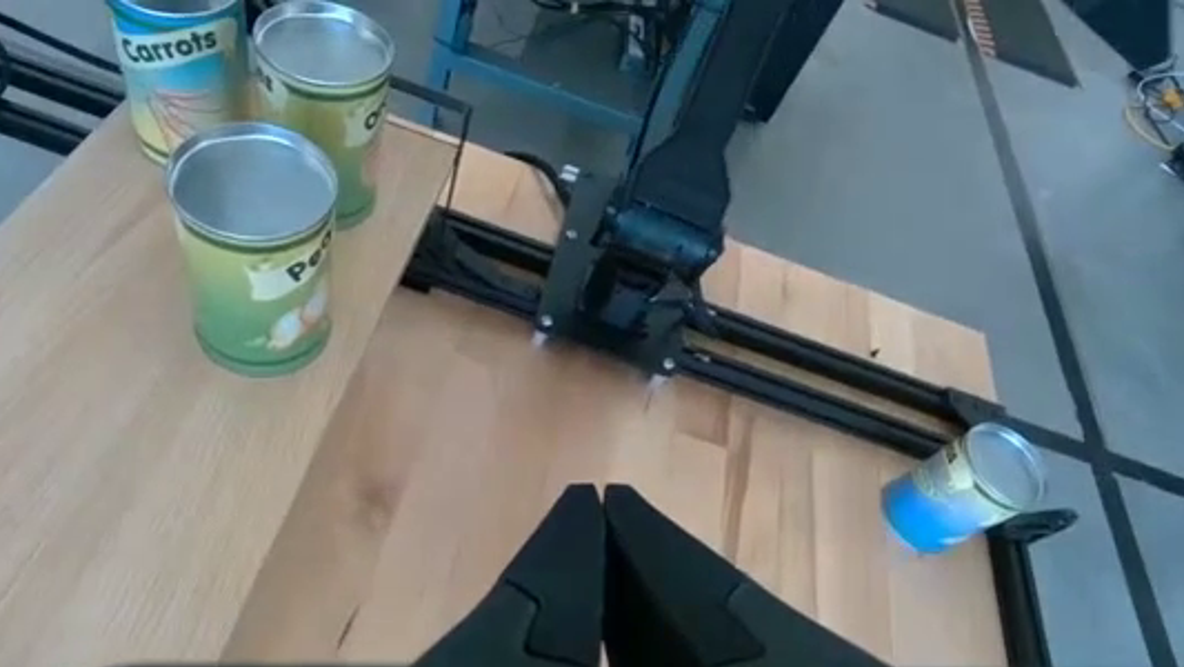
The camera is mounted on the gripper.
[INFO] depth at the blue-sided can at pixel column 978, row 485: 20.2 inches
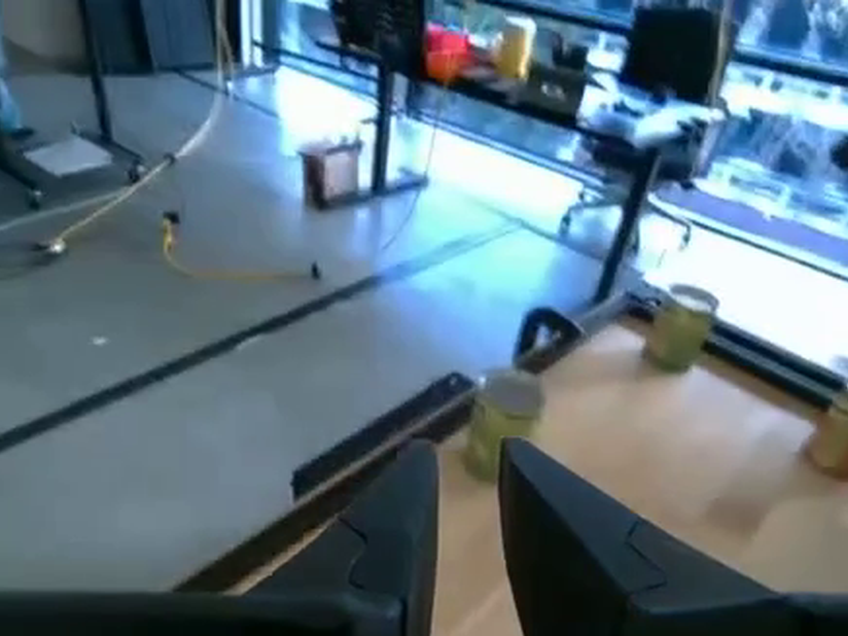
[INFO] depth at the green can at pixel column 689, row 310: 30.8 inches
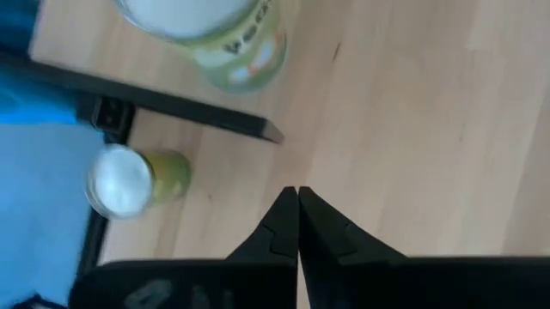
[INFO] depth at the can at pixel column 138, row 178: 10.2 inches
